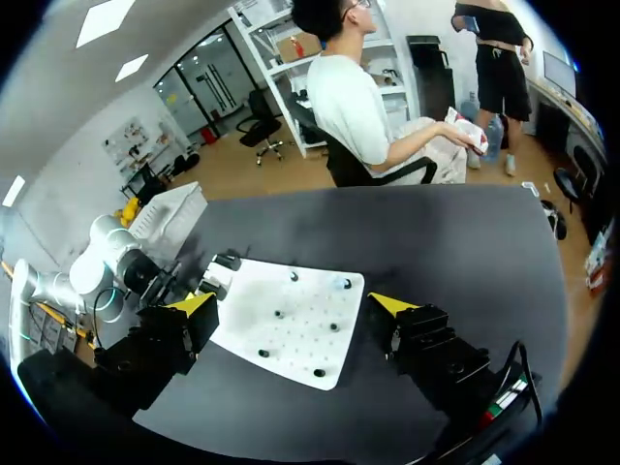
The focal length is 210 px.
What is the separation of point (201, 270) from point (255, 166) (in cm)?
219.6

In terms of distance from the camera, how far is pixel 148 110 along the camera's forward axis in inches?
122.16

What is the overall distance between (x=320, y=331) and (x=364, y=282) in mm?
89

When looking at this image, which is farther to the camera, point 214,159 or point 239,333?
point 214,159

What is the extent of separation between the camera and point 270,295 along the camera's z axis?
0.967 ft

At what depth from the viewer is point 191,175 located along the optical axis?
10.899 ft

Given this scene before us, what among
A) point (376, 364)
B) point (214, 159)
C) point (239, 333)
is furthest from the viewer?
point (214, 159)

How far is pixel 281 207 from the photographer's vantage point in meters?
0.437

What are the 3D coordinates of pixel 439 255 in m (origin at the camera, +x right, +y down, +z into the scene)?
(0.196, 0.041, 0.236)

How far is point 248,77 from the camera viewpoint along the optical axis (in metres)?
2.951

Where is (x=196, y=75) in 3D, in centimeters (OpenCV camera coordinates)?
(-206.2, -304.0, 290.4)

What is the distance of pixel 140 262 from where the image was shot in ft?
0.842

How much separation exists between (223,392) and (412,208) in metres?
0.417

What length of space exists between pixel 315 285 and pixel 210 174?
3.060 m

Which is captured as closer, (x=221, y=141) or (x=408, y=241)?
(x=408, y=241)

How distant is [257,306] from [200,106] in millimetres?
4640

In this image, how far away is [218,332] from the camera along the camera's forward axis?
279mm

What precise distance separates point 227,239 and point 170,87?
4839 millimetres

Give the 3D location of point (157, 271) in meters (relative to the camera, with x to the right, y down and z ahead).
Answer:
(-0.250, 0.081, 0.295)

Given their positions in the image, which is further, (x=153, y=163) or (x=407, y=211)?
(x=153, y=163)

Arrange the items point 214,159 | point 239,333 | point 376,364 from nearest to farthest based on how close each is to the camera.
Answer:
point 376,364, point 239,333, point 214,159

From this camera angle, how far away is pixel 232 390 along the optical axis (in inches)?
8.25

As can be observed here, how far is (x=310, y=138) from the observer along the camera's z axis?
6.388 feet
